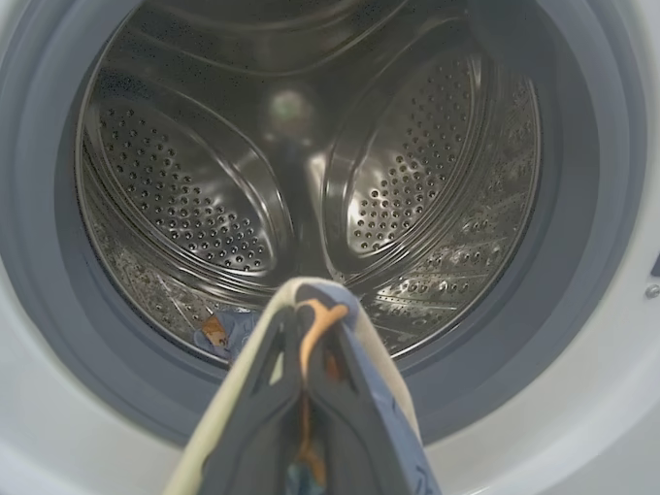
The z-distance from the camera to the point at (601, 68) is 8.1 in.
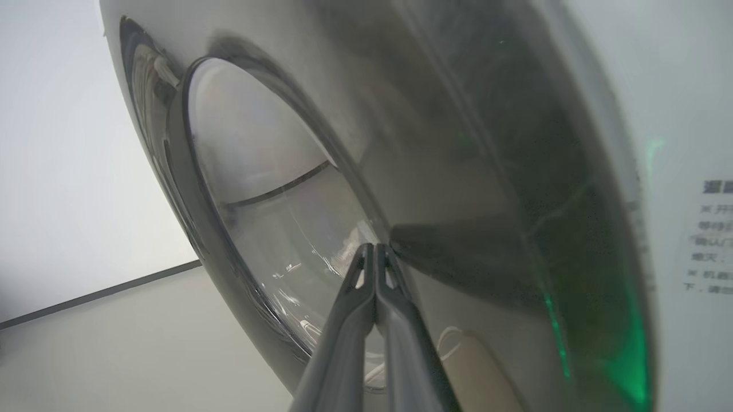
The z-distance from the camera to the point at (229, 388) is 25.6 in.
